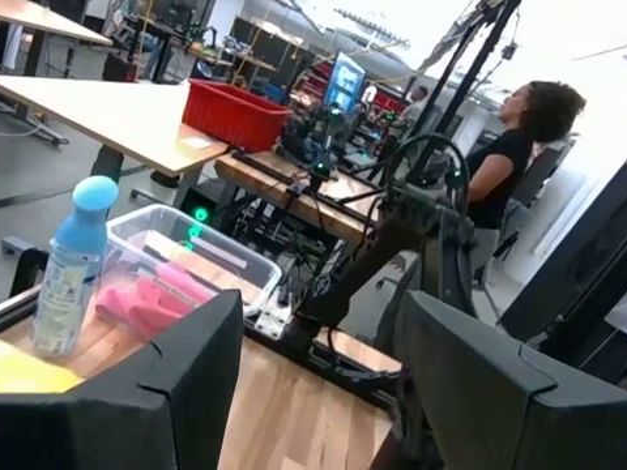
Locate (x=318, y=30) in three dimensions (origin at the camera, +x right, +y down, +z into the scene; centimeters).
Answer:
(4.7, -243.2, 504.2)

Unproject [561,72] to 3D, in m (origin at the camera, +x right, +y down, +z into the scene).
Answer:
(2.595, -1.711, 4.580)

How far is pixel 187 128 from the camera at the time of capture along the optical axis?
79.80 inches

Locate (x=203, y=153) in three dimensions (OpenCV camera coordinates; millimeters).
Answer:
(-462, -340, 1743)

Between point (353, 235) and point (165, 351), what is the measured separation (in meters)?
1.710

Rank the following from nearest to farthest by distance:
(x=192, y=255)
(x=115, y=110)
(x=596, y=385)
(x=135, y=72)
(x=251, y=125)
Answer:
(x=596, y=385)
(x=192, y=255)
(x=115, y=110)
(x=251, y=125)
(x=135, y=72)

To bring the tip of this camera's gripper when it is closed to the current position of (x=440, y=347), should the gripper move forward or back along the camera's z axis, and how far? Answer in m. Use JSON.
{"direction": "back", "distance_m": 0.024}

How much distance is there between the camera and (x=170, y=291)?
599mm

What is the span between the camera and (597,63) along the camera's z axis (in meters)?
4.423

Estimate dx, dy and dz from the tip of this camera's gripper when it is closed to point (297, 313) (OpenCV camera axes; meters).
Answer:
(-0.034, 0.123, 0.654)

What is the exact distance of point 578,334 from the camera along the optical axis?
0.670 meters

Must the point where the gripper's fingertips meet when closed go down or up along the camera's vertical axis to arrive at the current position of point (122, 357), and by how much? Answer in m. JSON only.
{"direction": "down", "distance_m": 0.157}

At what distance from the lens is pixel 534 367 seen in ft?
0.227

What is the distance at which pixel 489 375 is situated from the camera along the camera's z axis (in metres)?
0.070

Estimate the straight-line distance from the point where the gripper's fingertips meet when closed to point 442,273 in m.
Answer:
0.358

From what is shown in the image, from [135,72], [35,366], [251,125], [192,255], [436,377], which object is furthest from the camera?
[135,72]

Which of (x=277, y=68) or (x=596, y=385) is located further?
(x=277, y=68)

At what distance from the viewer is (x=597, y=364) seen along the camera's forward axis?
2774 mm

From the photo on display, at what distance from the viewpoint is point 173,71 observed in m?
4.945

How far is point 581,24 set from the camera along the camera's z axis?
171.73 inches

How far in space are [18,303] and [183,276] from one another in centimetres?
23.7

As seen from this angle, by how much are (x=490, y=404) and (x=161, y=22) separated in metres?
5.829

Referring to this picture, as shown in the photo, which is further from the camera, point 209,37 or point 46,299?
point 209,37

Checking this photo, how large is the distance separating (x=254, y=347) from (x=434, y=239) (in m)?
0.417

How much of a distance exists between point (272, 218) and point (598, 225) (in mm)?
2626

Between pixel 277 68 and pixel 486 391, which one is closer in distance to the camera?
pixel 486 391

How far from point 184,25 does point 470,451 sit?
5751 mm
